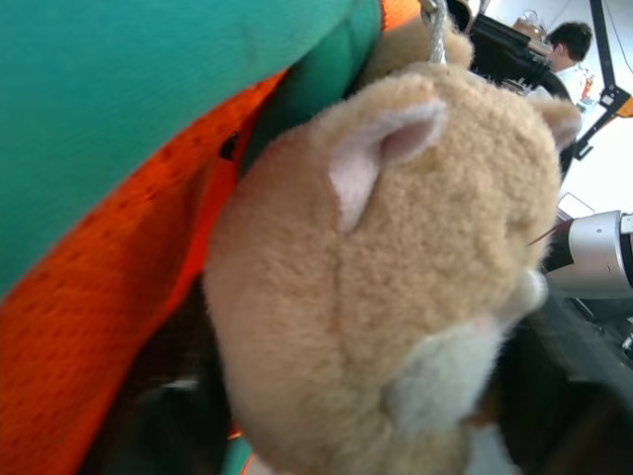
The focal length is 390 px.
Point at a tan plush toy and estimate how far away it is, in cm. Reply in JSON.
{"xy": [372, 274], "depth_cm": 5.5}
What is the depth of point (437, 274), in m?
0.055
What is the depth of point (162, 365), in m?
0.063
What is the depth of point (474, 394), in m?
0.060
